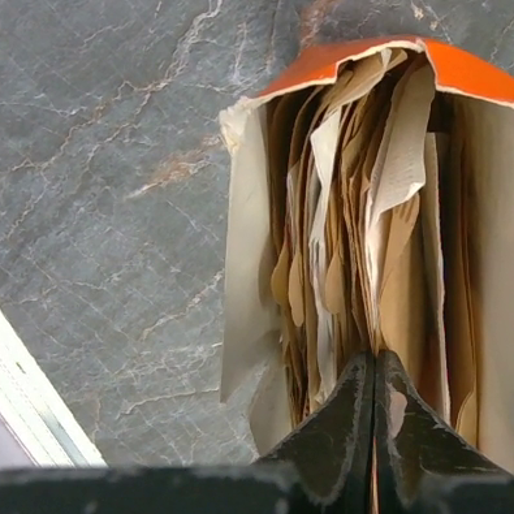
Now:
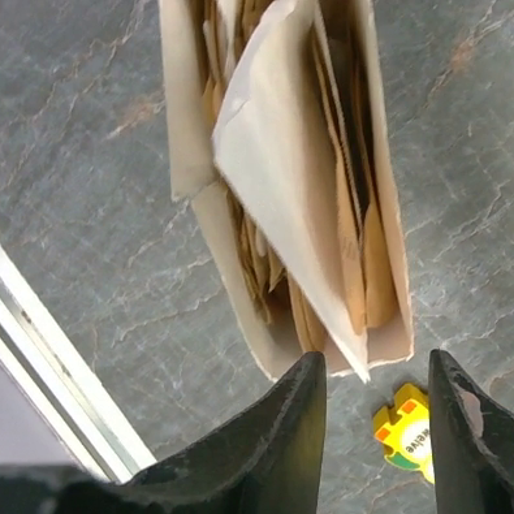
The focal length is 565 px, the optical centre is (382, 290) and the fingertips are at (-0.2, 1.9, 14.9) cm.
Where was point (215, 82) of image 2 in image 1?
[293, 252]
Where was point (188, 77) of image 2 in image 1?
[259, 243]
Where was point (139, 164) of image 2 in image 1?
[166, 229]
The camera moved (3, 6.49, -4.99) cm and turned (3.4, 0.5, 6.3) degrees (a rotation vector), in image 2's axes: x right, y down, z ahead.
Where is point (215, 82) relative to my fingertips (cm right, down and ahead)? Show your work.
In image 1: (293, 252)
Lens distortion: small
With the camera's turn undone = (293, 252) rotated by (-3.4, -0.5, -6.3) degrees = (286, 296)
Disparity in y = 296 - 82 = 214 px
Pixels from centre = 296 - 290 = 6 px
Depth = (focal length * move down - pixels from centre * move ahead) / disparity = (565 * 6.49 - 6 * (-4.99)) / 214 = (3666.85 - (-29.94)) / 214 = 3696.79 / 214 = 17.3 cm
Right of the camera = (x - centre x) * depth / focal length = (215 - 382) * 17.3 / 565 = -5.1 cm
Down from the camera = (y - centre y) * depth / focal length = (82 - 290) * 17.3 / 565 = -6.4 cm
Offset = (right, down, depth) - fingertips = (-5.1, -6.4, 17.3) - (-0.2, 1.9, 14.9) = (-4.9, -8.3, 2.4) cm
Between the fingers? no
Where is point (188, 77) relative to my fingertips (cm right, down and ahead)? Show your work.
In image 1: (259, 243)
Lens distortion: small
With the camera's turn undone = (259, 243) rotated by (-3.4, -0.5, -6.3) degrees = (252, 291)
Disparity in y = 291 - 77 = 214 px
Pixels from centre = 291 - 290 = 1 px
Depth = (focal length * move down - pixels from centre * move ahead) / disparity = (565 * 6.49 - 1 * (-4.99)) / 214 = (3666.85 - (-4.99)) / 214 = 3671.84 / 214 = 17.2 cm
Right of the camera = (x - centre x) * depth / focal length = (188 - 382) * 17.2 / 565 = -5.9 cm
Down from the camera = (y - centre y) * depth / focal length = (77 - 290) * 17.2 / 565 = -6.5 cm
Offset = (right, down, depth) - fingertips = (-5.9, -6.5, 17.2) - (-0.2, 1.9, 14.9) = (-5.7, -8.4, 2.3) cm
Between the fingers? no
